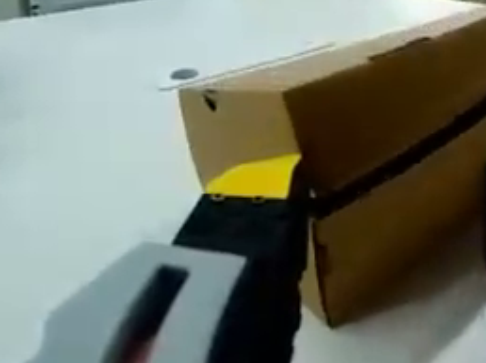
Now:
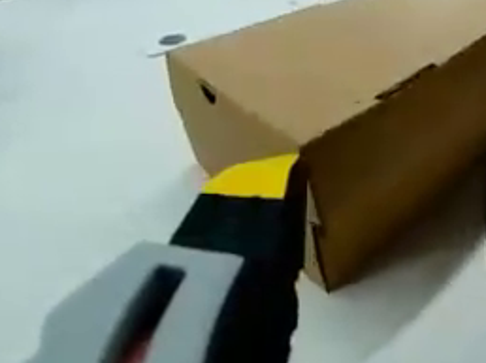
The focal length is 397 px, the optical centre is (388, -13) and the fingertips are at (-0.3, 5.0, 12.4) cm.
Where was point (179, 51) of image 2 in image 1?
[190, 85]
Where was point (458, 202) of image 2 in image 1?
[462, 244]
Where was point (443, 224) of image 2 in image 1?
[447, 267]
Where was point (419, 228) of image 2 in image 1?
[422, 269]
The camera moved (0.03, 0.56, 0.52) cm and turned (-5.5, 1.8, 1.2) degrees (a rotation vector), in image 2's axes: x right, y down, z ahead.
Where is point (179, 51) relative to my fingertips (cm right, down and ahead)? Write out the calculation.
Same point in image 1: (190, 85)
Lens distortion: too large to triangulate
Estimated depth: about 21.7 cm
Right of the camera: about -12.8 cm
Down from the camera: about 3.9 cm
Offset = (right, down, depth) - fingertips = (-12.8, 3.9, 21.7) - (-0.3, 5.0, 12.4) = (-12.5, -1.1, 9.3) cm
If I closed now, would that point be between the fingertips? no
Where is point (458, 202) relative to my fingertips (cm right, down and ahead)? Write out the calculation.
Same point in image 1: (462, 244)
Lens distortion: too large to triangulate
Estimated depth: about 22.5 cm
Right of the camera: about 4.5 cm
Down from the camera: about 13.8 cm
Offset = (right, down, depth) - fingertips = (4.5, 13.8, 22.5) - (-0.3, 5.0, 12.4) = (4.8, 8.8, 10.1) cm
If I closed now, would that point be between the fingertips? no
